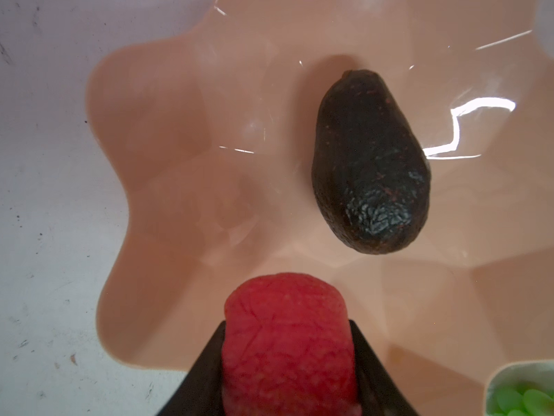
**If the dark avocado were slid straight up to the top edge of the photo, would it still be in the left half?**
no

**With 12 o'clock as straight ahead, which is closer to the direction of the dark avocado for a viewer at the camera looking where it looks: 9 o'clock or 3 o'clock?**
3 o'clock

**Cropping in from just one edge, from which edge, bottom or top, would the dark avocado survive longer than the red fruit @ column 288, row 348?**
bottom

**For a time-of-flight sensor at the lens, would the red fruit @ column 288, row 348 or the dark avocado return its echo later? Answer the dark avocado or the red fruit @ column 288, row 348.**
the dark avocado

**If the camera moved only as far as the dark avocado is away, would it still fall short of the red fruit @ column 288, row 348?**
no

